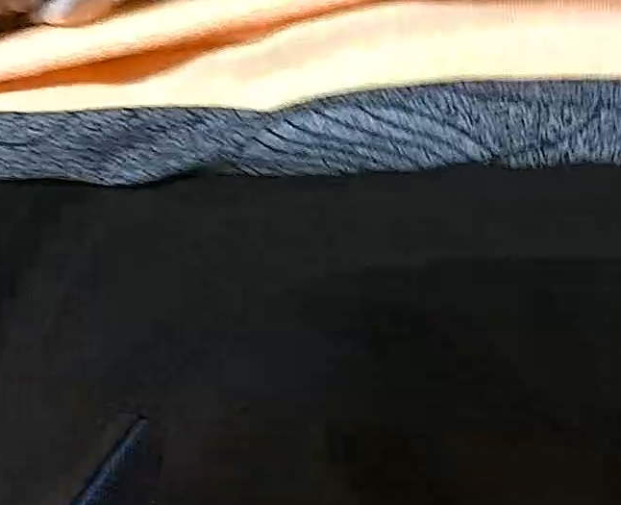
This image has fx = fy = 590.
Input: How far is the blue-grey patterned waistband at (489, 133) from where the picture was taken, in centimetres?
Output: 17
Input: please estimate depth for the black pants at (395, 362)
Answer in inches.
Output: 7
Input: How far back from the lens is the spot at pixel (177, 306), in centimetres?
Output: 20
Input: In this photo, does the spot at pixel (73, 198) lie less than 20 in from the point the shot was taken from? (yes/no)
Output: yes
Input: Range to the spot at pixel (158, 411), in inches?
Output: 8
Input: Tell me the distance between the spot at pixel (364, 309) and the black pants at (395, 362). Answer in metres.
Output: 0.02
